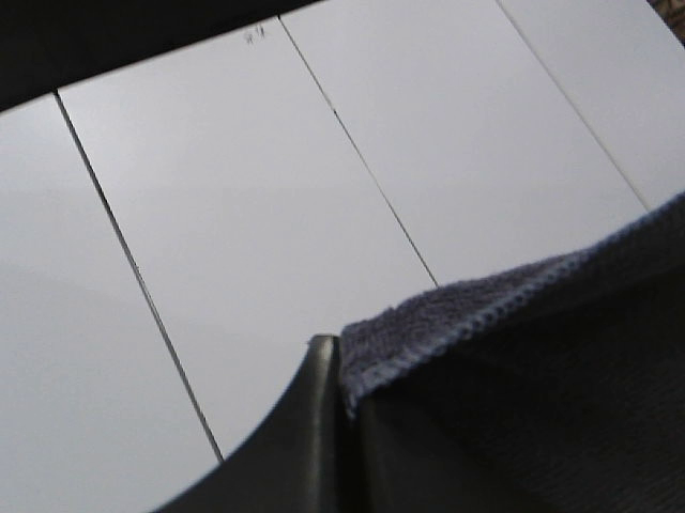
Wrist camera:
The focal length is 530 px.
Q1. At what distance from the camera does pixel (481, 83) appear in cm? Digits only.
A1. 94.6

Q2. Give the depth of pixel (196, 493) relative to the camera. [cm] Digits only.
A2. 6.2

Q3. How much distance separates the camera from pixel (54, 355) in cm? Digits only.
A3. 68.5

